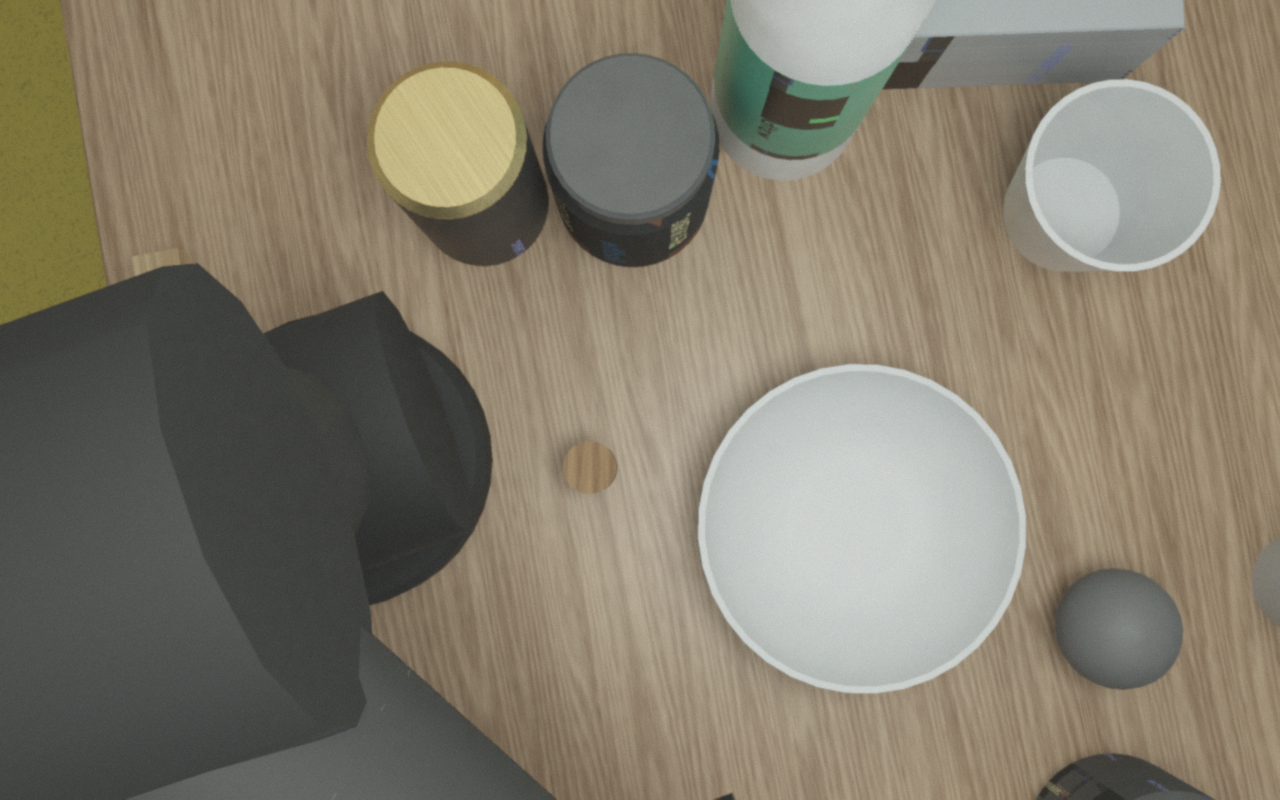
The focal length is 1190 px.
Estimate the distance between the camera and the jar at x=631, y=158. Measure in cm. Round it. Format: JSON
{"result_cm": 50}
Determine whether the bowl at x=862, y=528 or the can at x=460, y=162 is closer to the camera. Format: JSON
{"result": "can"}
depth of the ball at x=1118, y=628
Measure in cm. Round it. Format: JSON
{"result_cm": 54}
From this vantage point, how far off is the spot at pixel x=1052, y=650 (cm)? Round it. Format: JSON
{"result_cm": 59}
